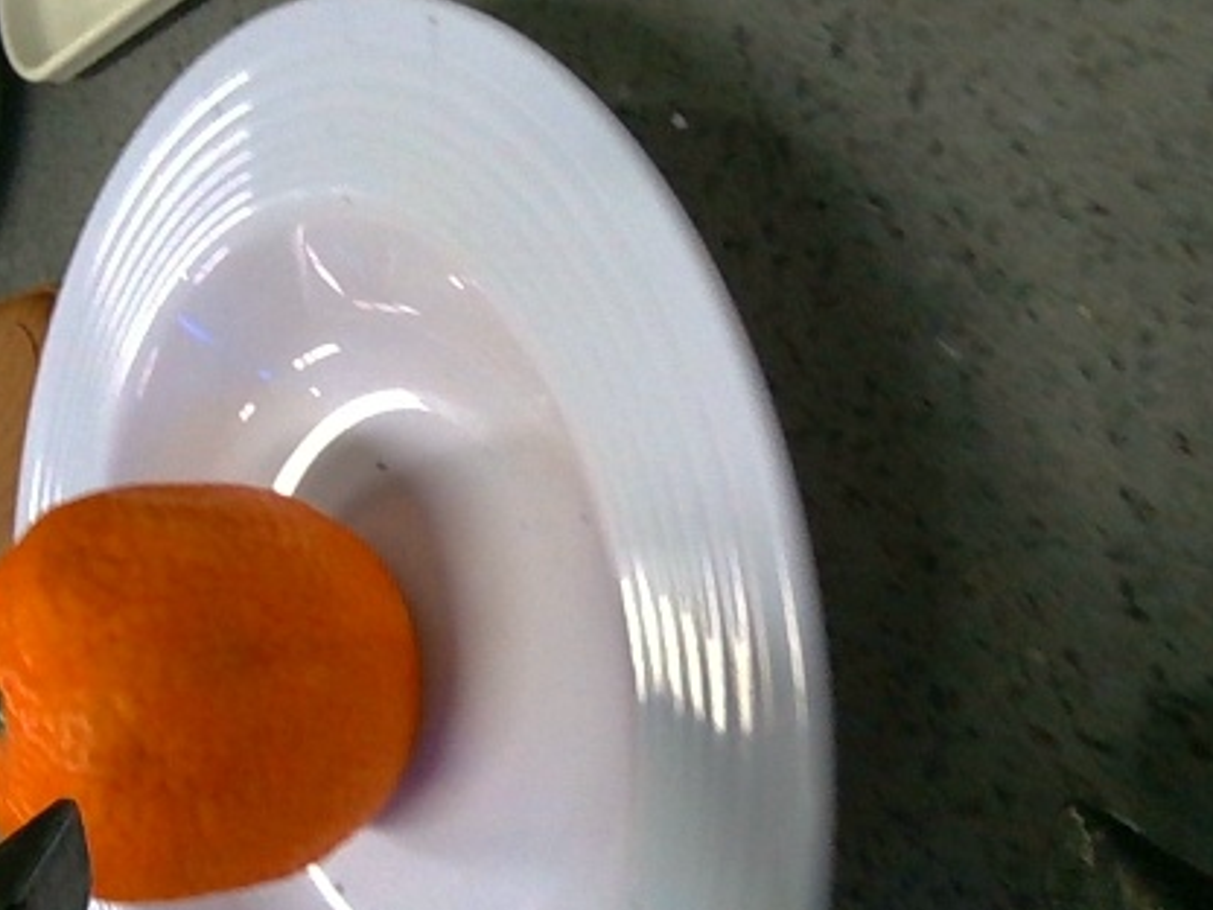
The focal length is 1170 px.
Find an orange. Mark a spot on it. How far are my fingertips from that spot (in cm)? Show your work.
Where the fingertips would meet: pixel (538, 830), depth ≈ 10.0 cm
Orange: pixel (199, 689), depth ≈ 16.7 cm
Ahead = object depth - fingertip depth = 16.7 - 10.0 = 6.7 cm
Right of the fingertips ≈ -4.3 cm
Down from the fingertips ≈ -0.5 cm
Straight-line distance = sqrt(ahead^2 + right^2 + down^2) = sqrt(6.7^2 + (-4.3)^2 + (-0.5)^2) = 8.0 cm
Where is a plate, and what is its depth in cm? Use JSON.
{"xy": [680, 503], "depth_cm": 12.6}
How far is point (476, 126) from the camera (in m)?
0.148
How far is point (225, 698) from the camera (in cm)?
16.9
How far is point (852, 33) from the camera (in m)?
0.143
